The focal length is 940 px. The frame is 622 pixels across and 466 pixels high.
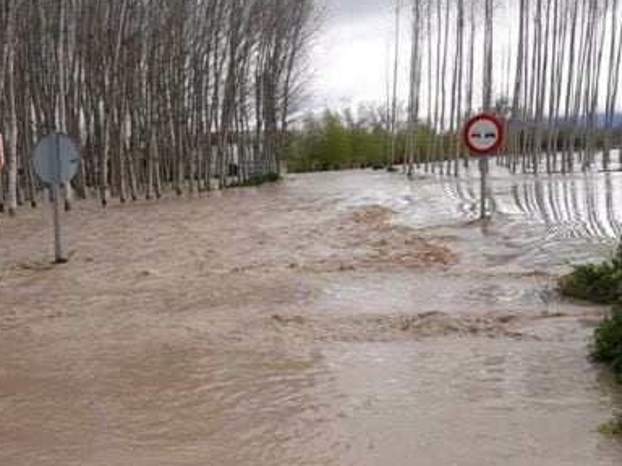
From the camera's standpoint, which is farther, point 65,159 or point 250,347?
point 65,159

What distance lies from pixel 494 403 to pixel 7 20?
16700mm

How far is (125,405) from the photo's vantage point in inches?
233

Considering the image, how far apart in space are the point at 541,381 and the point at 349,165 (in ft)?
197

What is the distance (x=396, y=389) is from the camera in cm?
619

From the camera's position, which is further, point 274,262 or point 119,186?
point 119,186

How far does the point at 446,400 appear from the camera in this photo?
5888mm

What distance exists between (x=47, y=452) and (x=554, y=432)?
275 cm

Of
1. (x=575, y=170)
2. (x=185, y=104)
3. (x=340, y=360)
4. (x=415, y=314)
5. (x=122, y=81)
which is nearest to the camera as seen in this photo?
(x=340, y=360)

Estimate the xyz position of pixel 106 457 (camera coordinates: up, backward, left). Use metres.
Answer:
(-1.19, -4.88, 1.08)

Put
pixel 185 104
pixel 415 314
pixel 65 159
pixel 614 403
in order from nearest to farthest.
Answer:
pixel 614 403 < pixel 415 314 < pixel 65 159 < pixel 185 104

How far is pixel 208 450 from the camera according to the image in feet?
16.4

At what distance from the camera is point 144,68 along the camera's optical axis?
30.9 m

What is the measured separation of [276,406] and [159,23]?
2571 centimetres

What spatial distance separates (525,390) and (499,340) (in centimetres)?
148

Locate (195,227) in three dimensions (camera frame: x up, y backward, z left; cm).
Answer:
(12, -1891, 234)

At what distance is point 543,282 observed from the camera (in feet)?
33.5

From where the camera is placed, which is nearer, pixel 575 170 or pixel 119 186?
pixel 119 186

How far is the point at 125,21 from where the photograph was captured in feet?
94.5

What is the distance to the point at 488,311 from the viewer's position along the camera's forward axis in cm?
881

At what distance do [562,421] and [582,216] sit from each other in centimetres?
1316

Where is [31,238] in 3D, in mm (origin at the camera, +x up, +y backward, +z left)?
(-98, -16504, 5009)

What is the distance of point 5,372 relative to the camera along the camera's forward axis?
6.82 metres
